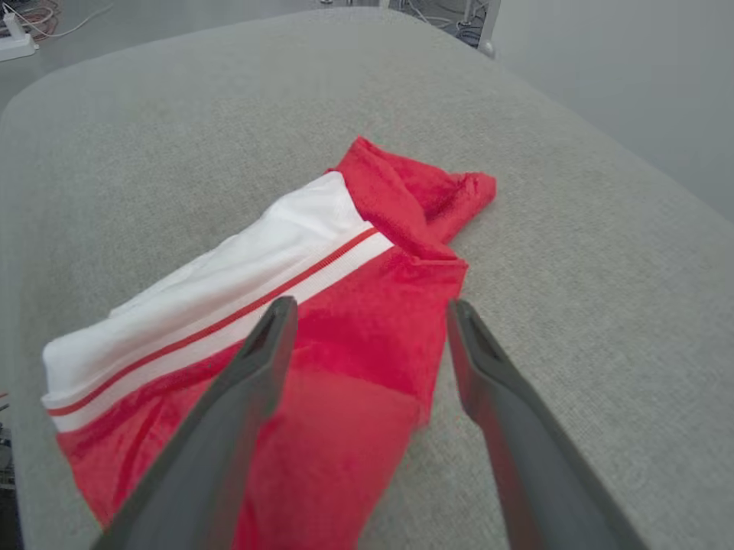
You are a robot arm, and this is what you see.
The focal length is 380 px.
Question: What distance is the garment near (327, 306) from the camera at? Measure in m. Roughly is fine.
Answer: approximately 0.17 m

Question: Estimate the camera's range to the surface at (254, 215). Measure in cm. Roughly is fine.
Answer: approximately 25 cm

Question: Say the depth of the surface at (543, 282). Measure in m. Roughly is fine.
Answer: approximately 0.22 m

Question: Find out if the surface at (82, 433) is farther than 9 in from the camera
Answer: no

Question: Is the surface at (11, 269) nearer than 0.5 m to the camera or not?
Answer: yes

